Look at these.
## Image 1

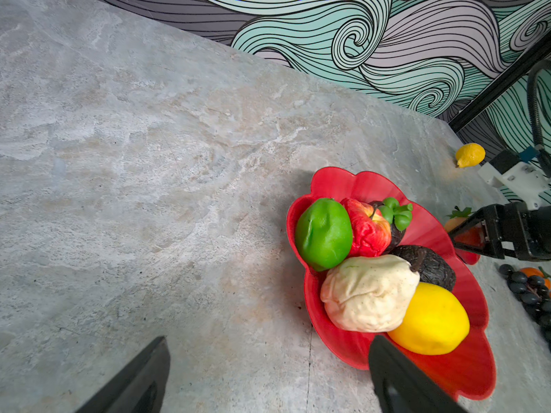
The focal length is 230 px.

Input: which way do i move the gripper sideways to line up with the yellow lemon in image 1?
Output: right
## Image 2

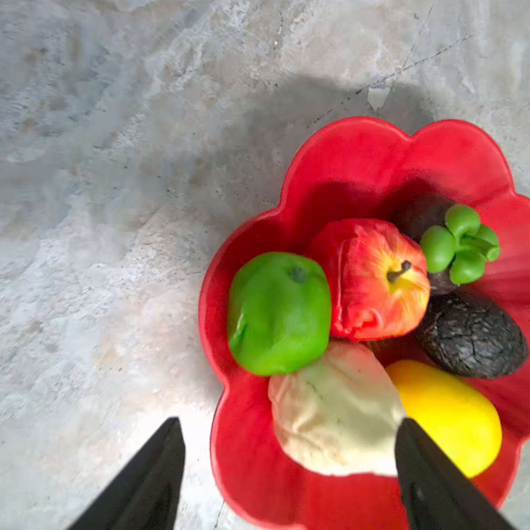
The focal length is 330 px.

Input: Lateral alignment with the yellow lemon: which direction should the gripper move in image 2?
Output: right
